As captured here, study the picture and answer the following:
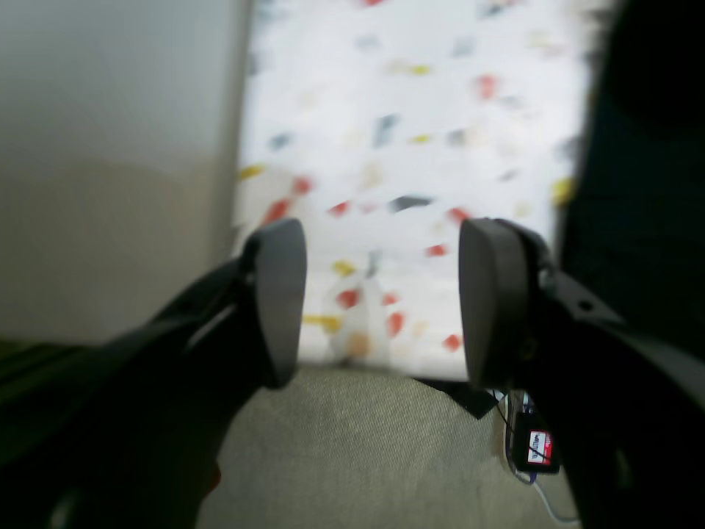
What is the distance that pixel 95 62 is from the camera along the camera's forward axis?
186mm

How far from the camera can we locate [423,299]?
18.5 centimetres

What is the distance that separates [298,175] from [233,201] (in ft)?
0.11

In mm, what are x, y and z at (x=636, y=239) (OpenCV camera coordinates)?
(137, -12, 179)

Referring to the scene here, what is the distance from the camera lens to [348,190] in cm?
18.5

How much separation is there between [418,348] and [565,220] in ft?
0.30

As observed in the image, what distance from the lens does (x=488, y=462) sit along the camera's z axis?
3.267 feet

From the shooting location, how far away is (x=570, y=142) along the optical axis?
0.18 meters

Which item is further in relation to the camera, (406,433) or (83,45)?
(406,433)

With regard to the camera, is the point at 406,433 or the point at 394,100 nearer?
the point at 394,100

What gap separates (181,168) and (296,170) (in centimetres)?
5.2

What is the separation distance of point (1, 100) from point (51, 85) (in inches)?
0.89

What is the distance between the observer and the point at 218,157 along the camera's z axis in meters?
0.19

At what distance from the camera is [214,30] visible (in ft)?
0.60

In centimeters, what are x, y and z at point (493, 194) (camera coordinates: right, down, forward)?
(6.7, -3.3, 18.3)

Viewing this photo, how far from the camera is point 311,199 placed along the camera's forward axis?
0.18 meters

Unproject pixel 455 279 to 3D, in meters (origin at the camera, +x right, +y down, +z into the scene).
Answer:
(0.050, 0.007, 0.186)

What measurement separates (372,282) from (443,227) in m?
0.04

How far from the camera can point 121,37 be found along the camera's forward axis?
0.606 ft

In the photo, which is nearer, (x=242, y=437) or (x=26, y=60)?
(x=26, y=60)

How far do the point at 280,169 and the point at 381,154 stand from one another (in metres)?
0.05
